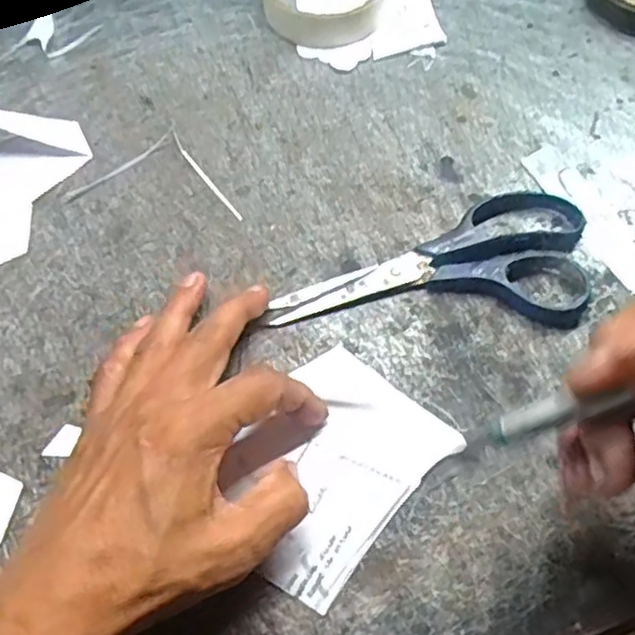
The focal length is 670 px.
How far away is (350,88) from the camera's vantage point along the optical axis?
423 mm

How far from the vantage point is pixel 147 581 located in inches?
9.06

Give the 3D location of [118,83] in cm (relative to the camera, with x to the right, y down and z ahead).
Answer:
(-12.4, -14.6, 42.0)

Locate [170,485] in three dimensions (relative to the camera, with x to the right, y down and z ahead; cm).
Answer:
(-5.2, 6.0, 24.2)

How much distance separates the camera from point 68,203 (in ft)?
1.221

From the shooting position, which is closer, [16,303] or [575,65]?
[16,303]

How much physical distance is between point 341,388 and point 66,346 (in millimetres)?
135

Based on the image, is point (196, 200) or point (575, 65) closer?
point (196, 200)

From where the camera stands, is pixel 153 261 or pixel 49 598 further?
pixel 153 261

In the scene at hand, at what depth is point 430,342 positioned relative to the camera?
0.335 metres

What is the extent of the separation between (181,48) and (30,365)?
0.762ft

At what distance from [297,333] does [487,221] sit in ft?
0.419

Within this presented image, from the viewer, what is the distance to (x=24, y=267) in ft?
1.155

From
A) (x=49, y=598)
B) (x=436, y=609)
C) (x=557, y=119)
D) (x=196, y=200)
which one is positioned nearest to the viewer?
(x=49, y=598)

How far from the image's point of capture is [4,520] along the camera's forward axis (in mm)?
288

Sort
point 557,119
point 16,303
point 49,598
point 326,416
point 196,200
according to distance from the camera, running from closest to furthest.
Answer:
point 49,598 → point 326,416 → point 16,303 → point 196,200 → point 557,119

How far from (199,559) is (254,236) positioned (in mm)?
181

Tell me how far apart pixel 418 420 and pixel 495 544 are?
0.062 m

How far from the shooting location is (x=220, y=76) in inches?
16.67

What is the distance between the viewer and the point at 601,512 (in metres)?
0.290

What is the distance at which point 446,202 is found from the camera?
0.380 m

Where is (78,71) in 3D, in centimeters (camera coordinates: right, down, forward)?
(-15.1, -15.6, 42.5)

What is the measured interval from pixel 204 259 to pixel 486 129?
0.192 meters
